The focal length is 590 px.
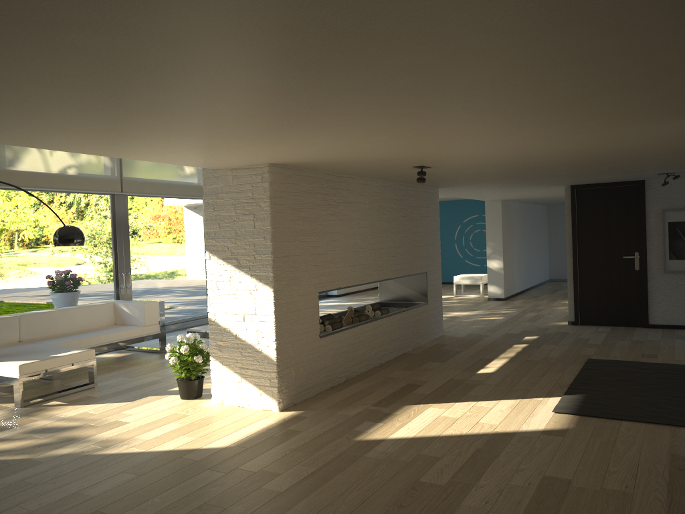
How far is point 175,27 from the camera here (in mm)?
1634

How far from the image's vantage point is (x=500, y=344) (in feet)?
23.3

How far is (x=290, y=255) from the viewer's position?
486 centimetres

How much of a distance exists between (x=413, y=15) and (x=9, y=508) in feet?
10.4

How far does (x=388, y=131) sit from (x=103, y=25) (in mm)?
2024

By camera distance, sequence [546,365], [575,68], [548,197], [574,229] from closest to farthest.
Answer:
[575,68] < [546,365] < [574,229] < [548,197]

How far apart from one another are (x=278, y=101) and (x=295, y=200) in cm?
239

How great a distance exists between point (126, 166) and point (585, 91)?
23.4ft

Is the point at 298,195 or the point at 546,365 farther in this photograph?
the point at 546,365

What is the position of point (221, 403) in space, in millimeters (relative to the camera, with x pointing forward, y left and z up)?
(4951, 1013, -1289)

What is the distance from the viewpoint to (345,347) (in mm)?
5604

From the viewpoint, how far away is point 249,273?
4.76 metres

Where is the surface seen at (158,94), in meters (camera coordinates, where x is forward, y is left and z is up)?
(2.36, 0.73, 0.62)

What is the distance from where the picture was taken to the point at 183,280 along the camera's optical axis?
9.41 m

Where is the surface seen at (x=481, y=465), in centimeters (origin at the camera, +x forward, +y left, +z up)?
(345, -81, -126)

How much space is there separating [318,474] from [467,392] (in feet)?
6.65

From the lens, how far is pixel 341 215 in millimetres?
5600

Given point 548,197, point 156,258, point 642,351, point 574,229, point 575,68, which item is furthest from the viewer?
point 548,197

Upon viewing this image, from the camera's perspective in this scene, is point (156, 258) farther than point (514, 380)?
Yes

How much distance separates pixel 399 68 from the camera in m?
2.12

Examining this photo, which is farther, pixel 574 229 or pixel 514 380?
pixel 574 229

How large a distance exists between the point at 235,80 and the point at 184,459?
2.55 metres

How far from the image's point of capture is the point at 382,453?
3703 millimetres
